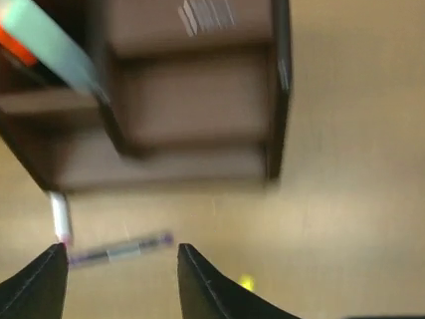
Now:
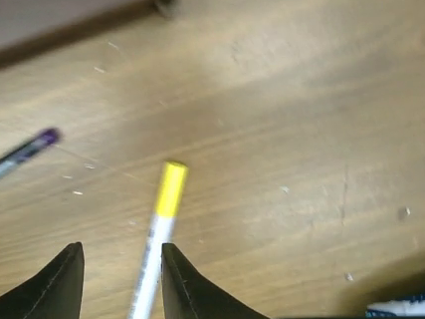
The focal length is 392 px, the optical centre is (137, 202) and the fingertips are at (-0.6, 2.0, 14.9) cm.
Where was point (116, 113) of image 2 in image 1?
[215, 238]
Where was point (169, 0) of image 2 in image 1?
[272, 181]
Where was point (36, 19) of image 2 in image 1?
[190, 171]
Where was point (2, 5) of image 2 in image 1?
[173, 158]
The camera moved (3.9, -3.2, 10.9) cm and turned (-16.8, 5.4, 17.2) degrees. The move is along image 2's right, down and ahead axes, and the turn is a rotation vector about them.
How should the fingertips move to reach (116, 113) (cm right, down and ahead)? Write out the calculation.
In image 1: (215, 238)
Lens distortion: small
With the camera's turn undone = (215, 238) rotated by (16.8, -5.4, -17.2) degrees = (169, 104)
Parallax in x = 169 - 116 = 53 px
Pixels from centre = 169 - 137 = 32 px
Depth = (focal length × move right - pixels from centre × move ahead) / parallax = (392 × 3.9 - 32 × 10.9) / 53 = (1528.8 - 348.8) / 53 = 1180 / 53 = 22.3 cm
Right of the camera = (x - centre x) × depth / focal length = (116 - 137) × 22.3 / 392 = -1.2 cm
Down from the camera = (y - centre y) × depth / focal length = (113 - 202) × 22.3 / 392 = -5.1 cm
From the fingertips = (right, down, depth) - fingertips = (-1.2, -5.1, 22.3) - (-0.6, 2.0, 14.9) = (-0.6, -7.1, 7.4) cm
Between the fingers? no
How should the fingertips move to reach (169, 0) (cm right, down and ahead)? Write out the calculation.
In image 1: (272, 181)
Lens distortion: small
With the camera's turn undone = (272, 181) rotated by (16.8, -5.4, -17.2) degrees = (210, 28)
Parallax in x = 210 - 169 = 41 px
Pixels from centre = 210 - 137 = 73 px
Depth = (focal length × move right - pixels from centre × move ahead) / parallax = (392 × 3.9 - 73 × 10.9) / 41 = (1528.8 - 795.7) / 41 = 733.1 / 41 = 17.9 cm
Right of the camera = (x - centre x) × depth / focal length = (169 - 137) × 17.9 / 392 = 1.5 cm
Down from the camera = (y - centre y) × depth / focal length = (0 - 202) × 17.9 / 392 = -9.2 cm
From the fingertips = (right, down, depth) - fingertips = (1.5, -9.2, 17.9) - (-0.6, 2.0, 14.9) = (2.1, -11.2, 3.0) cm
Between the fingers? no
